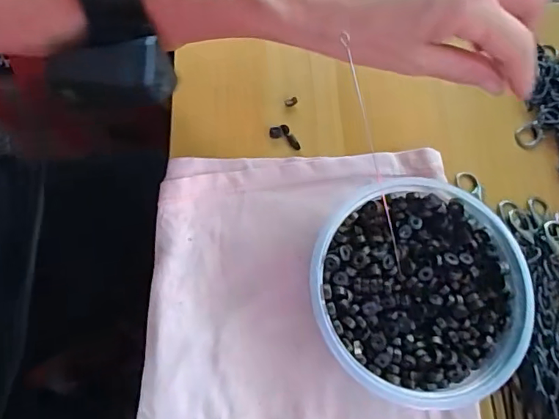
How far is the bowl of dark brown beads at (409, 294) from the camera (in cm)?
26.9
